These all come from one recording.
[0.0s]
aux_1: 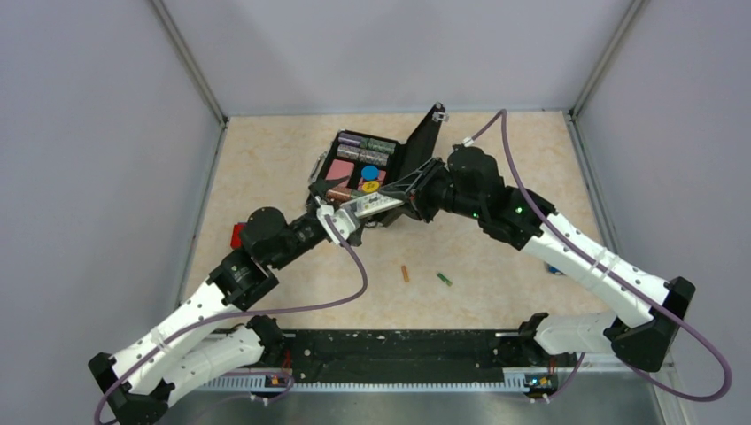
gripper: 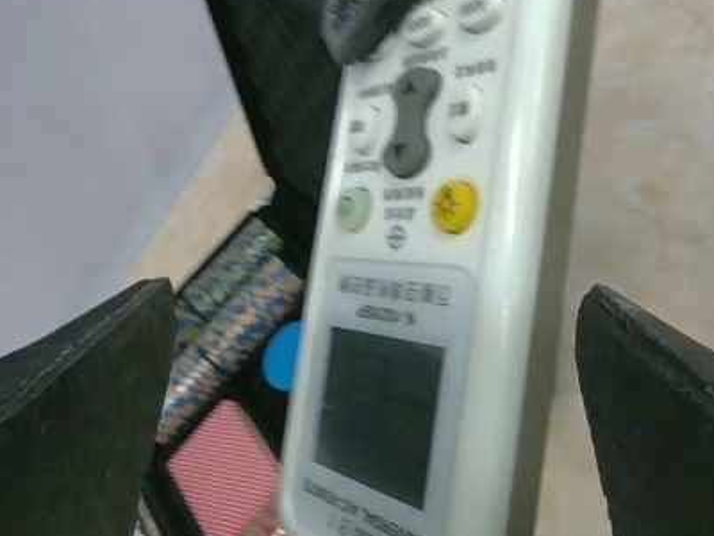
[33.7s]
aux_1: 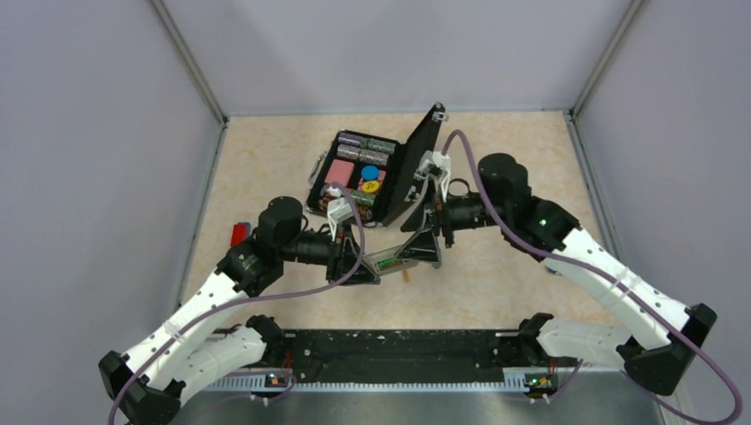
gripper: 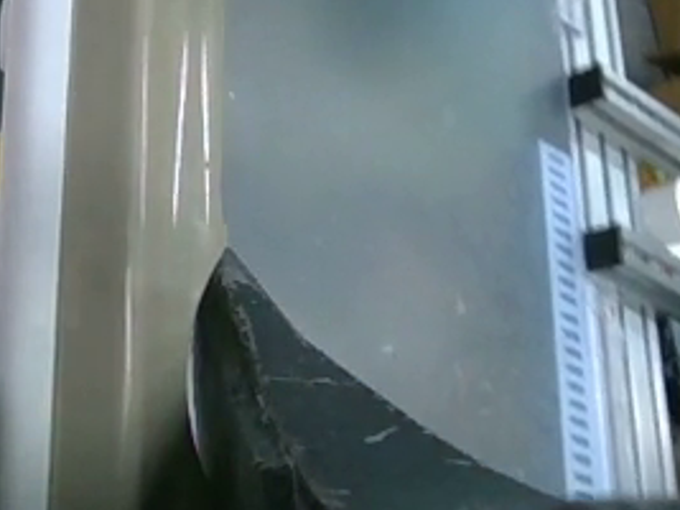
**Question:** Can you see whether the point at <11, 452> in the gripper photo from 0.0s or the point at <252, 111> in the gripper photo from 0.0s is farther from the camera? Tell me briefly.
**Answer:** The point at <252, 111> in the gripper photo from 0.0s is more distant.

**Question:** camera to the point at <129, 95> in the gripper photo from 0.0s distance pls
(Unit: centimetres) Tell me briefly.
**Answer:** It's about 70.2 cm away.

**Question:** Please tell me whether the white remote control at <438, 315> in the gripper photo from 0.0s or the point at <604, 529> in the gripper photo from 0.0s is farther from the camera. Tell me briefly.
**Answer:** Probably the point at <604, 529> in the gripper photo from 0.0s.

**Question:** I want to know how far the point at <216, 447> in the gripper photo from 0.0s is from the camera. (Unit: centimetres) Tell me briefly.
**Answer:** Estimated at 54.0 cm.

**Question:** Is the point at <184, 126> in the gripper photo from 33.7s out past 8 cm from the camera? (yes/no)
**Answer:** yes

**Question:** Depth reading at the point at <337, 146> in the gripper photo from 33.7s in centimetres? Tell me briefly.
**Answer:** The point at <337, 146> in the gripper photo from 33.7s sits about 61.4 cm away.

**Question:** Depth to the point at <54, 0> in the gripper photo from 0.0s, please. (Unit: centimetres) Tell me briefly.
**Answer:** Close to 62.9 cm.

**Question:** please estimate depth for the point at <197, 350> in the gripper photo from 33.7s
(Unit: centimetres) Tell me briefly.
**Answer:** The camera is 11.4 cm from the point at <197, 350> in the gripper photo from 33.7s.

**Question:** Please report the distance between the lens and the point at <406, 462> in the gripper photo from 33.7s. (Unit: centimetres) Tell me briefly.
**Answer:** The point at <406, 462> in the gripper photo from 33.7s sits about 8.3 cm away.

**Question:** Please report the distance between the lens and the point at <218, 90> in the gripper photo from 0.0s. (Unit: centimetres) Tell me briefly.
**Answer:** Close to 76.6 cm.

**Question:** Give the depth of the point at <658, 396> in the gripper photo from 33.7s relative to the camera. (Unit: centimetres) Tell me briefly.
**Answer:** It's roughly 79.9 cm from the lens.

